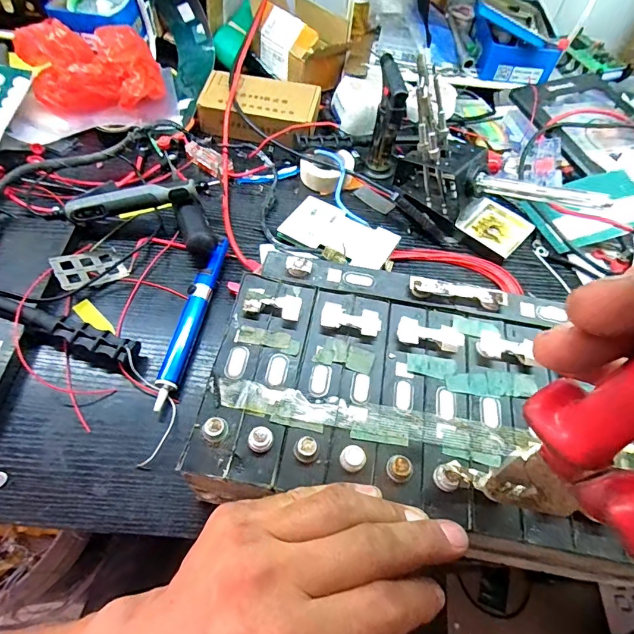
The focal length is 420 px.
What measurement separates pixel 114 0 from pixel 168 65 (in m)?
0.101

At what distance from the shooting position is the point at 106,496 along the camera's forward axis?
0.314m

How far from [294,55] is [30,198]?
1.255 ft

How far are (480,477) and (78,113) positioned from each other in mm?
612

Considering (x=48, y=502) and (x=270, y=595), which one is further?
(x=48, y=502)

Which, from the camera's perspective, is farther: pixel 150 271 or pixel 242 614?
pixel 150 271

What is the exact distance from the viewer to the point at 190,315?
39.0 centimetres

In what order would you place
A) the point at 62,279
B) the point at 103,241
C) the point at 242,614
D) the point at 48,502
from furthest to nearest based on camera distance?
the point at 103,241 > the point at 62,279 > the point at 48,502 > the point at 242,614

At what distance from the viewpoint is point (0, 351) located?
0.352 m

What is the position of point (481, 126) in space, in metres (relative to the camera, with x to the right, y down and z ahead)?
(0.234, -0.272, 0.606)

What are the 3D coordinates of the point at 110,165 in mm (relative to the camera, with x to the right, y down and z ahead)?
(-264, -193, 532)

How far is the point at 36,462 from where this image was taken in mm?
323

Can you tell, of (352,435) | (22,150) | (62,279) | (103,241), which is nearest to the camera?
(352,435)

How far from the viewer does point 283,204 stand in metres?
0.520

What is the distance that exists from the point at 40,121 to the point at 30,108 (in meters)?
0.032

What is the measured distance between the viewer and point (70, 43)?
487 millimetres

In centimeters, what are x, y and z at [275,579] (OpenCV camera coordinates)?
(-1.7, 11.0, 17.2)

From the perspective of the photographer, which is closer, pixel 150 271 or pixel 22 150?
pixel 150 271

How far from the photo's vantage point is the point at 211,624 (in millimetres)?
169

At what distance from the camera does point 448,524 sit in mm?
217

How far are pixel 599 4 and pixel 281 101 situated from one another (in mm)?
584

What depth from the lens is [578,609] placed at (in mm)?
840

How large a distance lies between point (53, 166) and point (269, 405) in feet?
1.372
